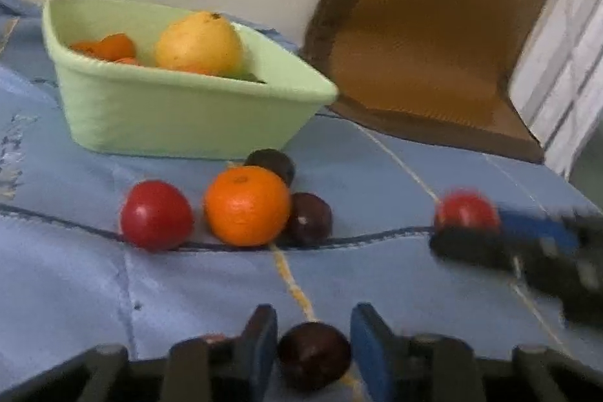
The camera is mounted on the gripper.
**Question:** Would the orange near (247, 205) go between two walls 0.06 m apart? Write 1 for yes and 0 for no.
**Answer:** 1

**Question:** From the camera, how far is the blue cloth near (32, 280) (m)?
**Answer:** 0.148 m

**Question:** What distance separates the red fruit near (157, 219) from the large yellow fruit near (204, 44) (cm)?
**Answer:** 17.2 cm

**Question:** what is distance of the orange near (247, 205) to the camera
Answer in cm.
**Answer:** 20.2 cm

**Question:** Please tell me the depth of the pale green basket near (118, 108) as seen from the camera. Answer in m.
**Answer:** 0.211 m

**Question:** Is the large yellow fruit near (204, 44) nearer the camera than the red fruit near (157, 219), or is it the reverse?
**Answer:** the red fruit

